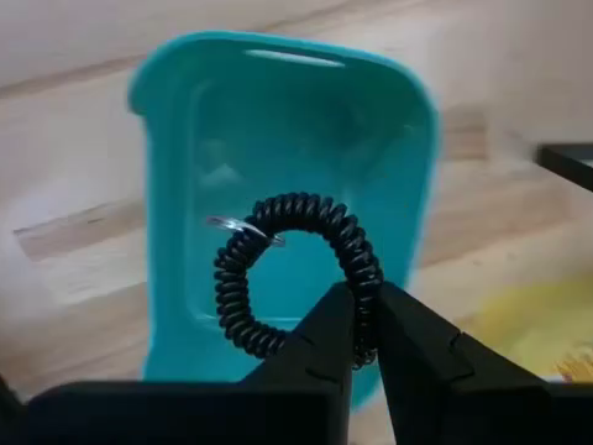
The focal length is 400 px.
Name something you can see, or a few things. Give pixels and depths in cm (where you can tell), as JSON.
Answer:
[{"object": "black coiled ring", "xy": [289, 275]}, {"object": "teal tray", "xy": [177, 186], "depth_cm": 18.0}]

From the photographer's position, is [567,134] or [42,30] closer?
[42,30]

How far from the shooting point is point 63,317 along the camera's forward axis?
0.210 meters

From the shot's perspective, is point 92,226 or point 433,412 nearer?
point 433,412

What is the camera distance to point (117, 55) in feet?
0.554

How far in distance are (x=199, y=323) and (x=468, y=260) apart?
155mm

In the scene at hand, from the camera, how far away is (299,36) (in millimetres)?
173

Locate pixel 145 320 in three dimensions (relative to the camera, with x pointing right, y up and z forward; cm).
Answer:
(-7.9, -5.2, 21.6)

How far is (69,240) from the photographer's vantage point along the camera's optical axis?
195 mm

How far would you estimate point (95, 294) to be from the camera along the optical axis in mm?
207

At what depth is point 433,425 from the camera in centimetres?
6.2

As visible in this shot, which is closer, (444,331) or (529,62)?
(444,331)

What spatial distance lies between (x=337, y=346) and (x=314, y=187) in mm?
129

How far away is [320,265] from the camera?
0.689 feet

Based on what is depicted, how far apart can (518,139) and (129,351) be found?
0.237 metres

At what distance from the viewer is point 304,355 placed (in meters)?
0.065

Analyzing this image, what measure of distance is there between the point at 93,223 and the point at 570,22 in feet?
0.813

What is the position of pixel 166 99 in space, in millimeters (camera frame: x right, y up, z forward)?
(-47, 44, 149)
